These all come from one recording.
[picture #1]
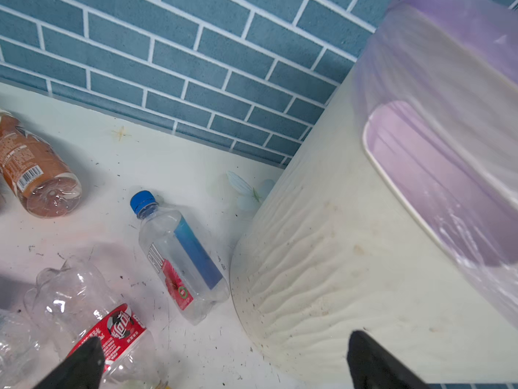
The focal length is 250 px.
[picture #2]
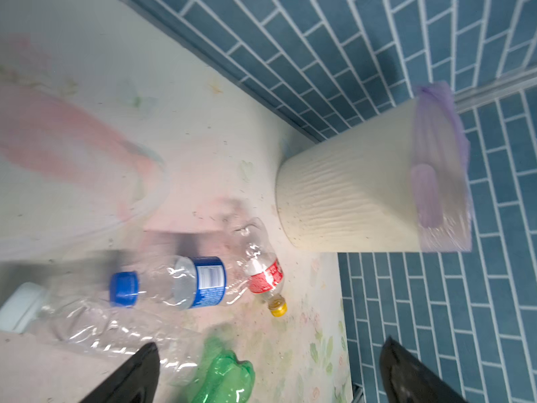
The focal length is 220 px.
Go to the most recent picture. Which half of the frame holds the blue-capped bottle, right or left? Left.
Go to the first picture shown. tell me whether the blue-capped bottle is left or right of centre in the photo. Left.
